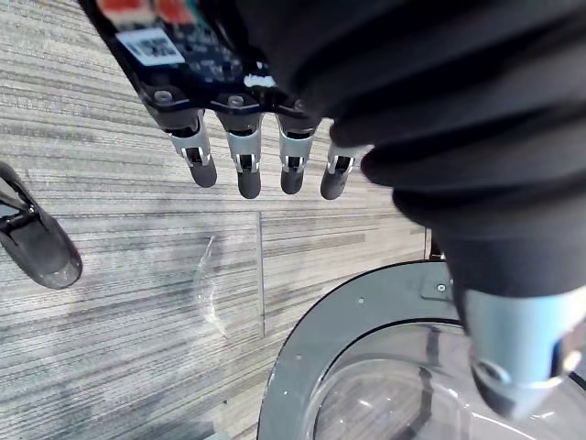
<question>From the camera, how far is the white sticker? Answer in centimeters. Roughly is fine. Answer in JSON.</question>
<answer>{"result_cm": 7}</answer>
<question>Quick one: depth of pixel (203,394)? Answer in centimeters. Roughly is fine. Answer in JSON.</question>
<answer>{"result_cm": 53}</answer>
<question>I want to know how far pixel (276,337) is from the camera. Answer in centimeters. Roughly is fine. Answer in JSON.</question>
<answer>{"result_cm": 64}</answer>
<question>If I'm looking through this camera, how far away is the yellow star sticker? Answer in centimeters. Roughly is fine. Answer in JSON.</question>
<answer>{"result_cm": null}</answer>
